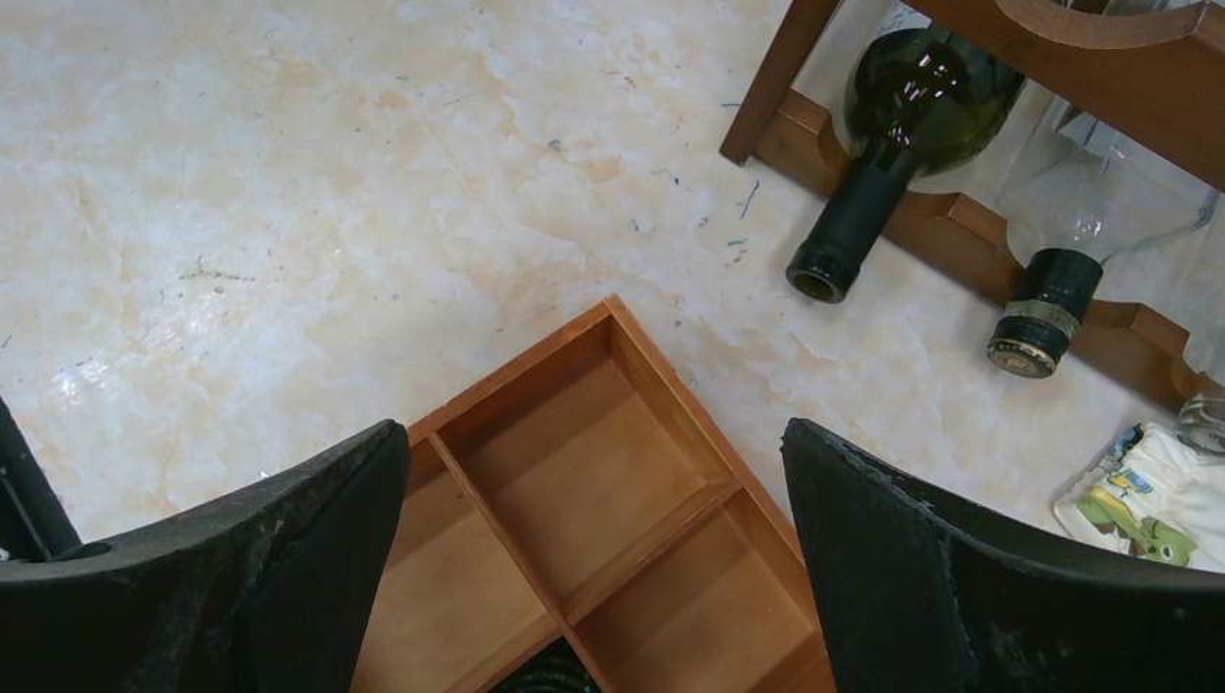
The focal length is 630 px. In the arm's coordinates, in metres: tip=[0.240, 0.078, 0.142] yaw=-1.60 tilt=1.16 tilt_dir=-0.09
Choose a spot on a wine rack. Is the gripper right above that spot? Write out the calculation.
Wine rack: at (1128, 65)
Spot straight below the gripper: (562, 482)
Offset right in the image ≈ 0.164 m
Offset up in the image ≈ 0.116 m
Image right, in the arm's axes = (cos(yaw), sin(yaw)) = (cos(-1.60), sin(-1.60)) = (-0.029, -1.000)
Image up, in the arm's axes = (-sin(yaw), cos(yaw)) = (1.000, -0.029)
Move = offset right · image right + offset up · image up = 0.164 · (-0.029, -1.000) + 0.116 · (1.000, -0.029) = (0.111, -0.167) m
Target = tip + move = (0.240, 0.078) + (0.111, -0.167) = (0.351, -0.089) m
Length of the move = √(0.111² + (-0.167)²) = 0.201 m
Lined up (within 0.02 m)? 0.201 ≥ 0.02, so no
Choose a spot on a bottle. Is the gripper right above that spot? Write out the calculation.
Bottle: at (933, 93)
Spot straight below the gripper: (562, 482)
Offset right in the image ≈ 0.157 m
Offset up in the image ≈ 0.166 m
Image right, in the arm's axes = (cos(yaw), sin(yaw)) = (cos(-1.60), sin(-1.60)) = (-0.029, -1.000)
Image up, in the arm's axes = (-sin(yaw), cos(yaw)) = (1.000, -0.029)
Move = offset right · image right + offset up · image up = 0.157 · (-0.029, -1.000) + 0.166 · (1.000, -0.029) = (0.161, -0.162) m
Target = tip + move = (0.240, 0.078) + (0.161, -0.162) = (0.401, -0.084) m
Length of the move = √(0.161² + (-0.162)²) = 0.228 m
Lined up (within 0.02 m)? 0.228 ≥ 0.02, so no
